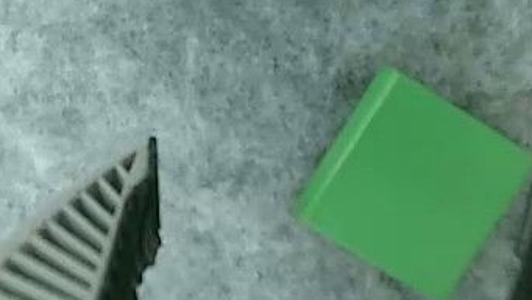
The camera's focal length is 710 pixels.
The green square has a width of 3.4 centimeters.
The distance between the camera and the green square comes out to 13.1 centimeters.
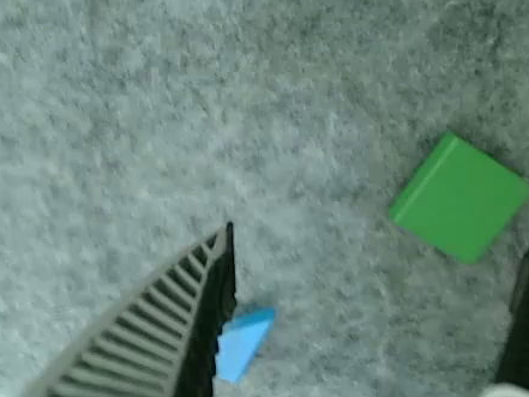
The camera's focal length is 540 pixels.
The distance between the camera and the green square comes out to 17.1 centimeters.
